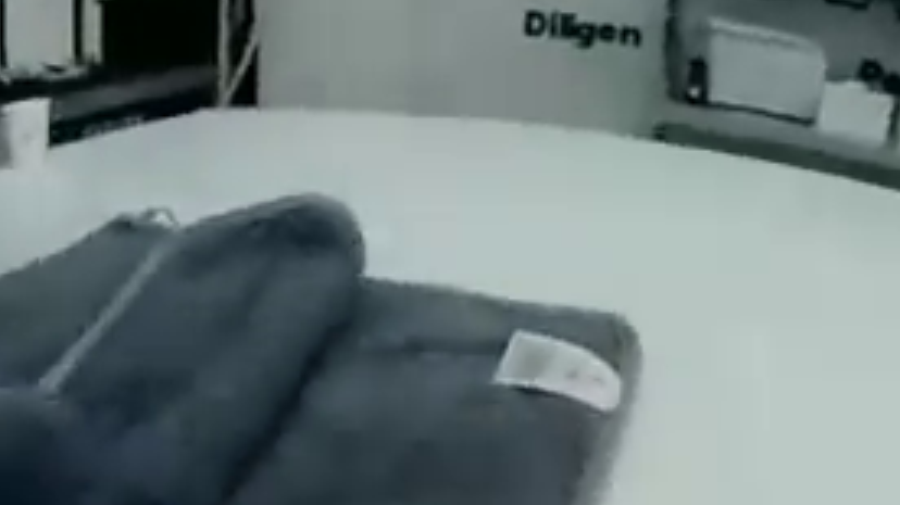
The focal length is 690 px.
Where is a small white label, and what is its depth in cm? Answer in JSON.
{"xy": [555, 366], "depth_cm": 28.6}
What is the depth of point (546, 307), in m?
0.356
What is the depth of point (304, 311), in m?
0.298
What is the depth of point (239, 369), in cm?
26.3
